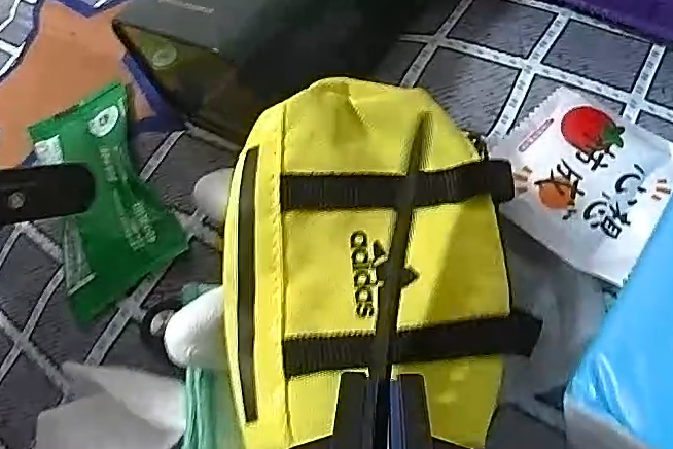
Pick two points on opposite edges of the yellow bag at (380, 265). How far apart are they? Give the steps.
Real size ≈ 7.4 cm
Edges: (225, 282), (502, 253)
Size in the image = sqrt((502 - 225)^2 + (282 - 253)^2) = 279 px
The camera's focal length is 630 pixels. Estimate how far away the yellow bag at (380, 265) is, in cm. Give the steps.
Distance from the camera = focal length * real size / size in the image = 630 * 7.4 / 279 = 16.7 cm
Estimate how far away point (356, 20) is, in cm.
23.0
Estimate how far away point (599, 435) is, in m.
0.131
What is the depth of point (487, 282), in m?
0.164
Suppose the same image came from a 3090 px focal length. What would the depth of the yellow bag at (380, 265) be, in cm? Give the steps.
Distance from the camera = focal length * real size / size in the image = 3090 * 7.4 / 279 = 82.0 cm
